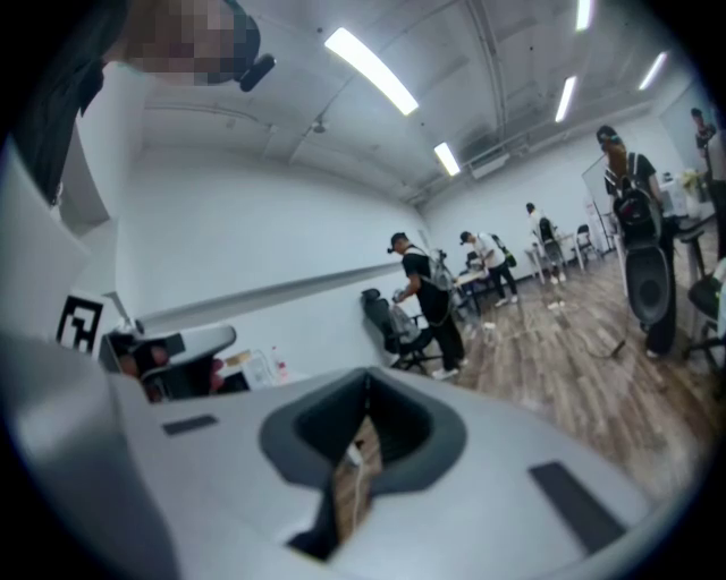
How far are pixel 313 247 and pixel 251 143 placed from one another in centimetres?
151.4

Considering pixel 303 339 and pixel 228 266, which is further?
pixel 303 339

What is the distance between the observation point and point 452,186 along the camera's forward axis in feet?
12.851

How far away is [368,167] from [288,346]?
2975 millimetres

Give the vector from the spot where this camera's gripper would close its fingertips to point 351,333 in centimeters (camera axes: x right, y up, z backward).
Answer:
(-17.9, -50.3, -182.6)

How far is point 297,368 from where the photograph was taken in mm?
1385

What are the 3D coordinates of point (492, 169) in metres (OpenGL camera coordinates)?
(2.959, 2.750, -2.995)

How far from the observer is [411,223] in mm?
4010

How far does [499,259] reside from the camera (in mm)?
2610

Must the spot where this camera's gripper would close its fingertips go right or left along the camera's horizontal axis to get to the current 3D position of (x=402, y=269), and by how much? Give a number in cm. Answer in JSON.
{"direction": "right", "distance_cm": 67.7}

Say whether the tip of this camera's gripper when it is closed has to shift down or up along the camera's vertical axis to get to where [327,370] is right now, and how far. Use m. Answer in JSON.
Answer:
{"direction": "down", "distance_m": 0.800}

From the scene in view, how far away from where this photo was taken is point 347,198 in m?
2.511

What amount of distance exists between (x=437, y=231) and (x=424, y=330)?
348.1 centimetres

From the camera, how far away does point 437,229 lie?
4.487 meters

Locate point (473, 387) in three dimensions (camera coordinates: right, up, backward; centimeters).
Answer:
(94.9, -91.3, -124.1)

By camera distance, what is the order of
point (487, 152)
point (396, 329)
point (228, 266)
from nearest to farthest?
1. point (228, 266)
2. point (396, 329)
3. point (487, 152)

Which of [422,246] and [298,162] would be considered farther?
[422,246]

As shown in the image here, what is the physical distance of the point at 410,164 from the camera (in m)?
2.996

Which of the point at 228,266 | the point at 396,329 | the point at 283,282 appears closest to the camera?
the point at 228,266

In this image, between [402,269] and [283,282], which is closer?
[283,282]

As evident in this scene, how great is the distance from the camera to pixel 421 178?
11.557ft

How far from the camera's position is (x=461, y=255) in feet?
13.837

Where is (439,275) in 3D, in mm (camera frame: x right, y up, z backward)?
(671, 93, -1505)

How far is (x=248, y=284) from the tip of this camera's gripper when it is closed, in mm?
1473

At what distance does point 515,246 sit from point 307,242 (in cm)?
449.0

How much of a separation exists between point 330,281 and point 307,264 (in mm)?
371

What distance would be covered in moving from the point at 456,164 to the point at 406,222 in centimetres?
163.9
